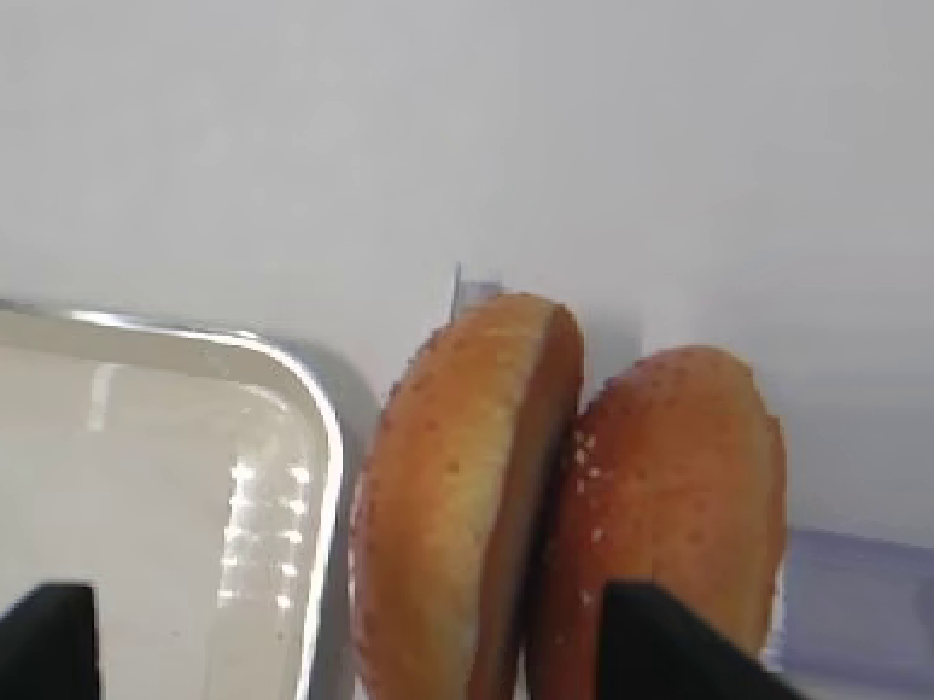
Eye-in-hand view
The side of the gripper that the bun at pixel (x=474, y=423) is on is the right.
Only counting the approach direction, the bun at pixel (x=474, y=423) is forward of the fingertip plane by 6.8 cm.
